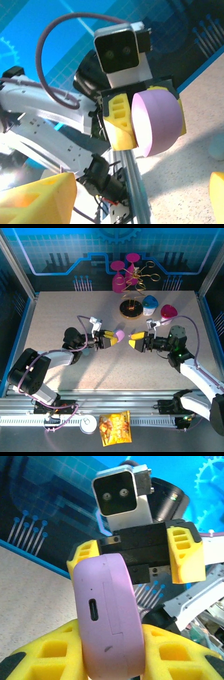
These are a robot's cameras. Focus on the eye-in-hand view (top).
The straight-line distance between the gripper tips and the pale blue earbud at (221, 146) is 33.4 cm.
